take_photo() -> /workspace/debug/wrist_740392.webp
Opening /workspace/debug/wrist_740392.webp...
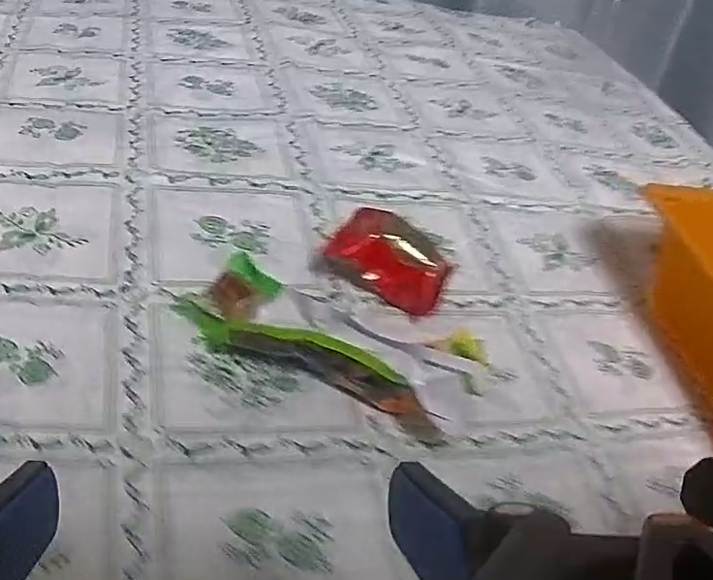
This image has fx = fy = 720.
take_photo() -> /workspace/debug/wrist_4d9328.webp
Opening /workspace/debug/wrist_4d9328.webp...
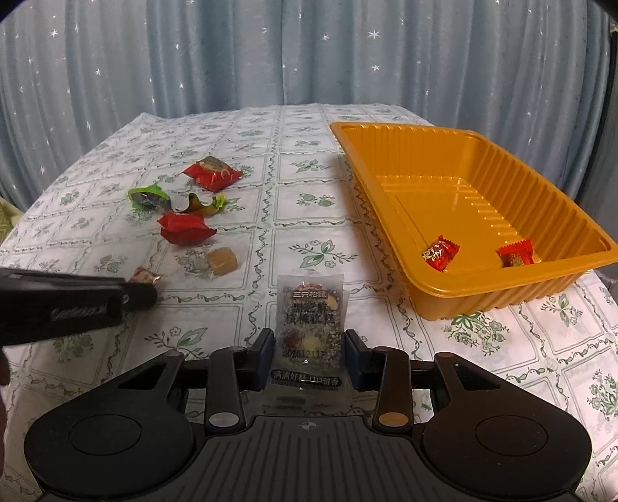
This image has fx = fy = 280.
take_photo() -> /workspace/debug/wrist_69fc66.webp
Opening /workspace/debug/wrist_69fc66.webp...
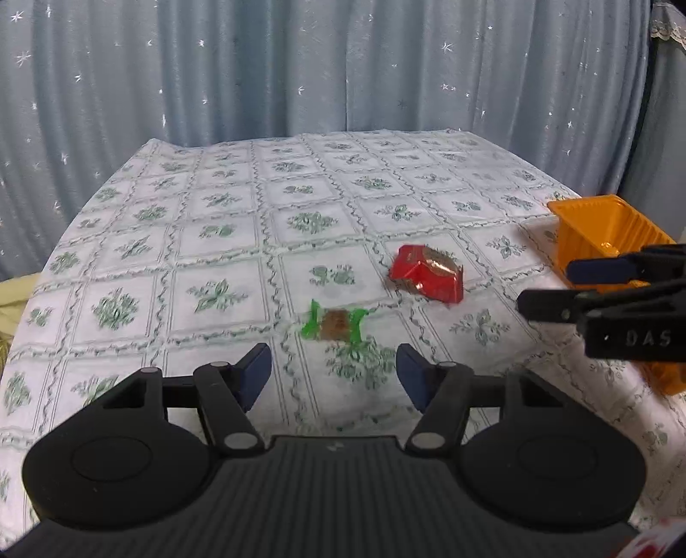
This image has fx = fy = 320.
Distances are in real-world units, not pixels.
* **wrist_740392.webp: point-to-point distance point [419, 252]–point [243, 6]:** 40.4 centimeters
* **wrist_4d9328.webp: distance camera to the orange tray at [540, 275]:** 12.4 centimeters
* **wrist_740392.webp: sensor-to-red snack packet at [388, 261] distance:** 35.3 centimeters
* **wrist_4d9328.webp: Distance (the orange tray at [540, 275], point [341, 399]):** 12.9 centimeters
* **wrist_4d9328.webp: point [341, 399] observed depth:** 13.0 centimeters
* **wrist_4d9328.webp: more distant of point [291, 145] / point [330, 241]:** Point [291, 145]
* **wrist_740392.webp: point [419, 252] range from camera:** 35.6 centimeters
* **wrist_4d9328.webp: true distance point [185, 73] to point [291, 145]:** 54.4 centimeters
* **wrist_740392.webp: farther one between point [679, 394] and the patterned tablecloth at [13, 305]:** Point [679, 394]
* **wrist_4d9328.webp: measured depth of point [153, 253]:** 24.3 centimeters
